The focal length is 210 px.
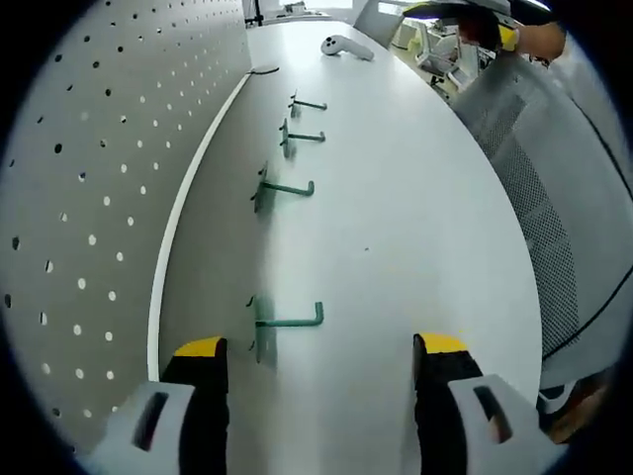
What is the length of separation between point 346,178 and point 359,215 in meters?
0.04

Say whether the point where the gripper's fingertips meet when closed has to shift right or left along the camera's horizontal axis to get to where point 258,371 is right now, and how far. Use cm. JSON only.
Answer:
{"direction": "left", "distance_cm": 3.6}

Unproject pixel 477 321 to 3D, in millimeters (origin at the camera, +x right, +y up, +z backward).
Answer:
(122, -61, -119)

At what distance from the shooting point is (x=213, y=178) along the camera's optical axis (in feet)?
0.57

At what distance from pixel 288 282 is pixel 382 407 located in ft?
0.35

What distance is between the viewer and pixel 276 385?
106 millimetres

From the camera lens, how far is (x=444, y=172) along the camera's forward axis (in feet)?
0.59

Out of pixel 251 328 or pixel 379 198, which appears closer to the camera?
pixel 251 328

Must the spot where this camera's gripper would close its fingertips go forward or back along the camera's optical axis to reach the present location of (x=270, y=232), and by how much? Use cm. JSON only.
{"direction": "forward", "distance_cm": 2.6}

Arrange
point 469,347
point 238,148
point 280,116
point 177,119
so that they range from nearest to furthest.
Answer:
1. point 469,347
2. point 177,119
3. point 238,148
4. point 280,116

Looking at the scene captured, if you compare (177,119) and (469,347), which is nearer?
(469,347)

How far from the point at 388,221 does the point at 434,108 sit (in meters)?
0.25

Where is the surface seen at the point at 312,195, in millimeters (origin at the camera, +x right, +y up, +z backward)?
(-6, 37, -164)

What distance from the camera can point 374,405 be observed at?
0.327 feet

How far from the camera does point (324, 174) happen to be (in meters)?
0.17

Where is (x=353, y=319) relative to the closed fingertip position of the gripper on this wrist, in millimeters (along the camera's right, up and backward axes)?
(24, 2, -1)

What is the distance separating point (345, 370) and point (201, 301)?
10.8cm

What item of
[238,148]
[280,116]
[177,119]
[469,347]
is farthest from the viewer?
[280,116]

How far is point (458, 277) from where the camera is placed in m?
0.13

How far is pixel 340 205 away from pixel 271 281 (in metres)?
0.08

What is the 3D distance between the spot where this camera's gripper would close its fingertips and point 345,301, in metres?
0.02

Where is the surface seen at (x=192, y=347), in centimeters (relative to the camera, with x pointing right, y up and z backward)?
(-6.4, -5.4, -8.2)

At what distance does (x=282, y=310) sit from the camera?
0.417ft

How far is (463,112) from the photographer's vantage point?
234 millimetres

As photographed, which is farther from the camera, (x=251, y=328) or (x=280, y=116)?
(x=280, y=116)

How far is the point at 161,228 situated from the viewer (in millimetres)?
135

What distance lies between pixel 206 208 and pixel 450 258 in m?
0.20
